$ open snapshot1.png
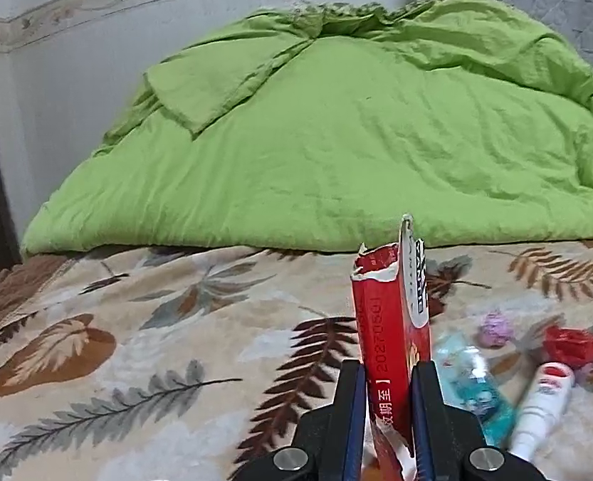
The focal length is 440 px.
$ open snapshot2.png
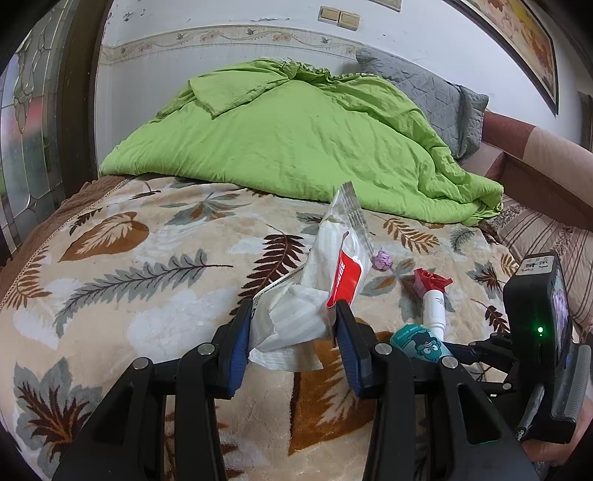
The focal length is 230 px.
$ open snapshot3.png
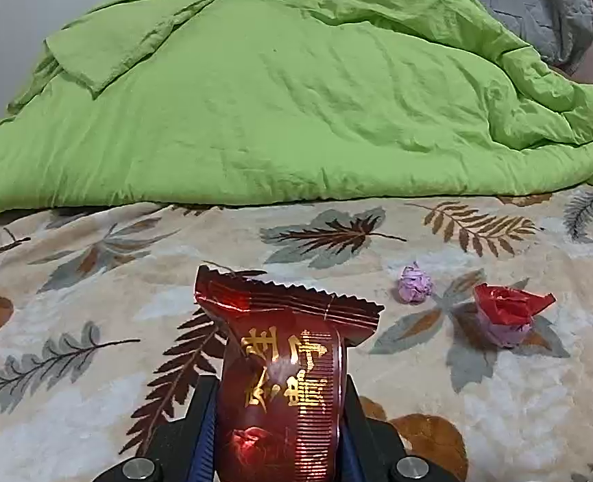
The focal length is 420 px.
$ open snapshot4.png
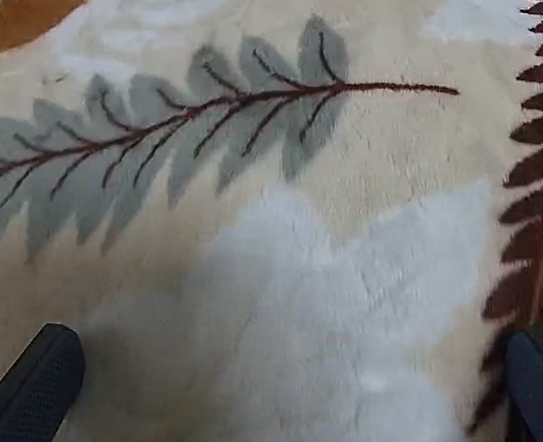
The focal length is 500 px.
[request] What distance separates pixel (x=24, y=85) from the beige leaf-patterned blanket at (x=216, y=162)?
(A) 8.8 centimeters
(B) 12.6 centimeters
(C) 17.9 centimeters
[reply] A
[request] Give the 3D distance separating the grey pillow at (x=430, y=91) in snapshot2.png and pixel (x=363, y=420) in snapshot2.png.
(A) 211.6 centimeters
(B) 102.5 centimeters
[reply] B
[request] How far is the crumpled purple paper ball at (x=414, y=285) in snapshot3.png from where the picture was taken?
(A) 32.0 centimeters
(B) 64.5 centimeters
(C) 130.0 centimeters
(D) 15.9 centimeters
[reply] A
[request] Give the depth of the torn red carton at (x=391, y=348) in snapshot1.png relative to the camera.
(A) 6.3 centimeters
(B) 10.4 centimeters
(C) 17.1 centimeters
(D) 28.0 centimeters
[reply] B
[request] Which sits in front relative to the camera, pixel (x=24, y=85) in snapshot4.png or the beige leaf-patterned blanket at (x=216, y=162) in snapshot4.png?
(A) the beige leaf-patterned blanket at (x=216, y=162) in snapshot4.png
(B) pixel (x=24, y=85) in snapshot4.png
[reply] A
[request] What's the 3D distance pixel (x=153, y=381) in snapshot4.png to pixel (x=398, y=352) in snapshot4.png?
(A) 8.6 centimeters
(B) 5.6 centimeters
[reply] B
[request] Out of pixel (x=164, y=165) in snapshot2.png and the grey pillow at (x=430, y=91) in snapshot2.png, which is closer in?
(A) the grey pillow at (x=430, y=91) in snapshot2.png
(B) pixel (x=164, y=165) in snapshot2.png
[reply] B
